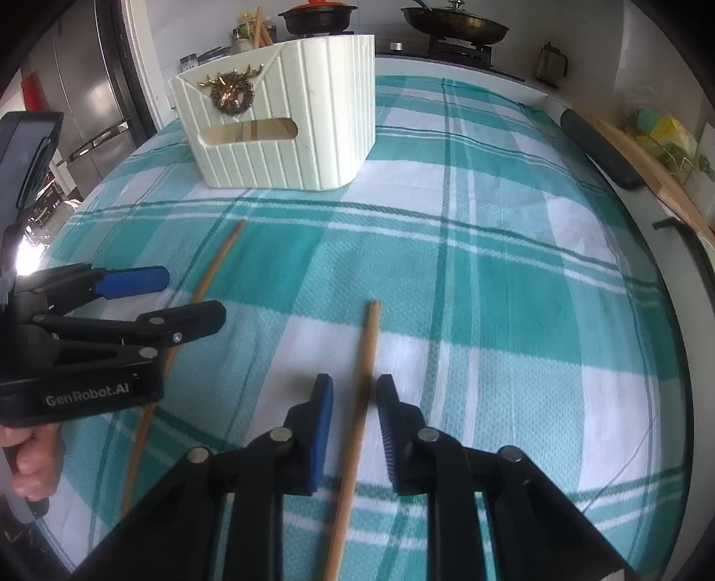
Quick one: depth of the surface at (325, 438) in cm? 8.9
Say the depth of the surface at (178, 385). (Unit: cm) 12.6
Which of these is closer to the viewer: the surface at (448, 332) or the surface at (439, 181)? surface at (448, 332)
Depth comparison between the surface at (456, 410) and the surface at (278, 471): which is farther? surface at (456, 410)
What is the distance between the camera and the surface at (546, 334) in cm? 13.2
